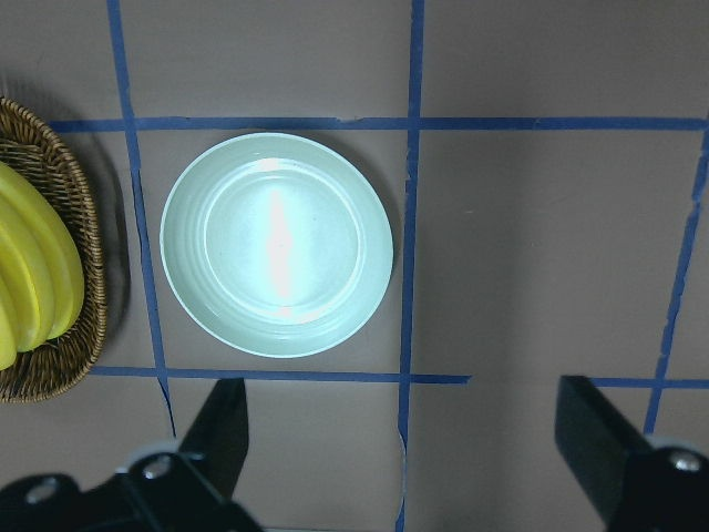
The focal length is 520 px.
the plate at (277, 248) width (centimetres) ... 19.7
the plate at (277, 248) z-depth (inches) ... 17.9
